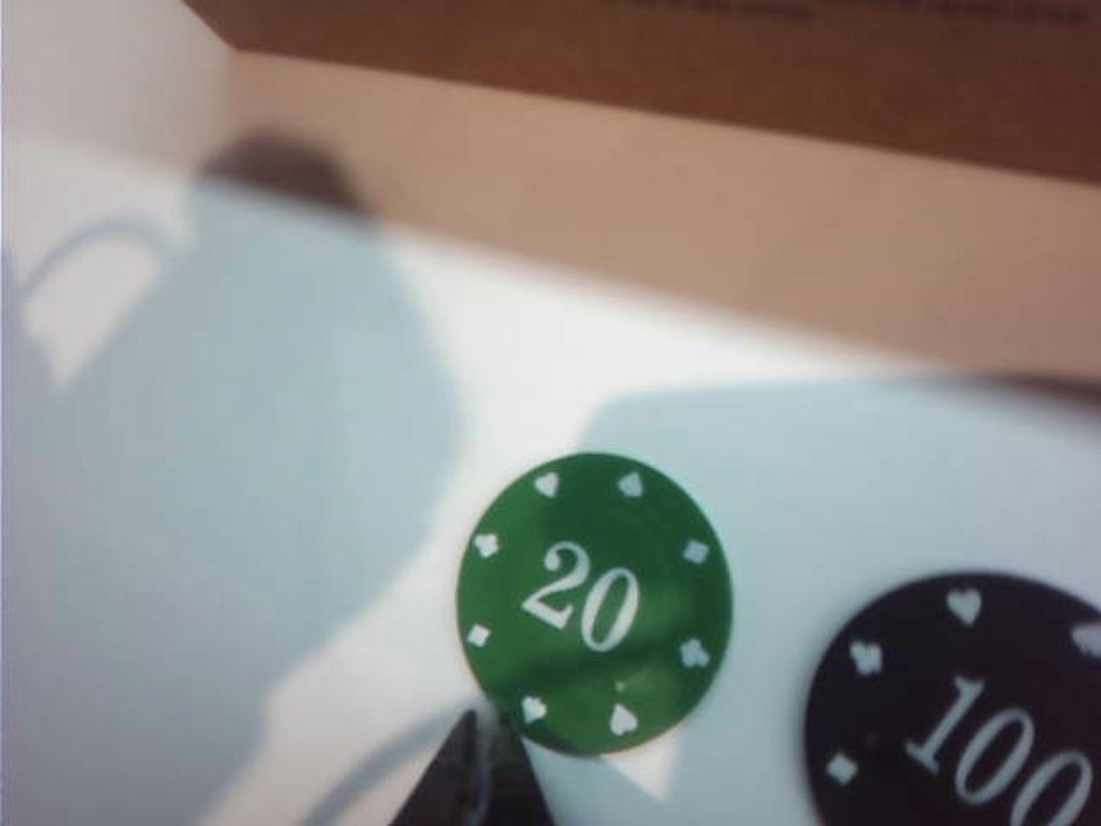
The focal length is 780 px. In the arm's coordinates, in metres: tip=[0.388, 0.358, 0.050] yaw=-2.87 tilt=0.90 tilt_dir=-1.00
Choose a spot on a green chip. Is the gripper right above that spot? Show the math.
Green chip: pixel (594, 577)
Going straight down, the gripper lands at: (512, 711)
Error right in the picture ~ 0.011 m
Error up in the picture ~ 0.017 m
Picture right, in the arm's axes = (cos(yaw), sin(yaw)) = (cos(-2.87), sin(-2.87)) = (-0.963, -0.268)
Picture up, in the arm's axes = (-sin(yaw), cos(yaw)) = (0.268, -0.963)
Move = error right * picture right + error up * picture up = 0.011 * (-0.963, -0.268) + 0.017 * (0.268, -0.963) = (-0.006, -0.019) m
Target = tip + move = (0.388, 0.358) + (-0.006, -0.019) = (0.382, 0.339) m
Distance to move = sqrt((-0.006)**2 + (-0.019)**2) = 0.01992 m
Lined up (within 0.02 m)? 0.01992 < 0.02, so yes
